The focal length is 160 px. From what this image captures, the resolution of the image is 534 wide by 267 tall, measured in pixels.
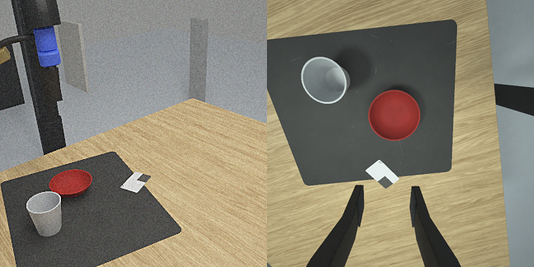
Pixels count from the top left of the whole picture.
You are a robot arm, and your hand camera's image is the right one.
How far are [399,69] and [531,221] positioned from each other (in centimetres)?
203.7

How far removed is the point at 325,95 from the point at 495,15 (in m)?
1.118

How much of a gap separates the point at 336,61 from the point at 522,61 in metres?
1.194

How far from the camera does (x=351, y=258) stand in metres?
0.574

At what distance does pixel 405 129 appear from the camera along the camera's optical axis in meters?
0.391

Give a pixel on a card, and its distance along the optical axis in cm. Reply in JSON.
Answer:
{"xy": [382, 174], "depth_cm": 44.9}

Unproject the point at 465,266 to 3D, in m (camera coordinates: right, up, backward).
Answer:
(0.257, -0.524, -0.624)

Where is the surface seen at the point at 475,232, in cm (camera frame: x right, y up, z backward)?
(26.1, -34.8, -55.8)

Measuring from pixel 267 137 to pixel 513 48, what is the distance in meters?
1.319

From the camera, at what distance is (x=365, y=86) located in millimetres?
364

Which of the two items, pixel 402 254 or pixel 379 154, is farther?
pixel 402 254

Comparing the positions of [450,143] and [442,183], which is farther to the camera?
[442,183]

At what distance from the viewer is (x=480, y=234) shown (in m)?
0.561

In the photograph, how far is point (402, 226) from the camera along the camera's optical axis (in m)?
0.529

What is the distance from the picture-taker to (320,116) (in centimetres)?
38.2

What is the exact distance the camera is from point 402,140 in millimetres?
417

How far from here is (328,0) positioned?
30.7 cm

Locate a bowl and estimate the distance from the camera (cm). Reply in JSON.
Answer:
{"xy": [394, 115], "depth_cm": 38.8}

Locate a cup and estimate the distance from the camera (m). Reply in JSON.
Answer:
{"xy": [324, 79], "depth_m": 0.346}
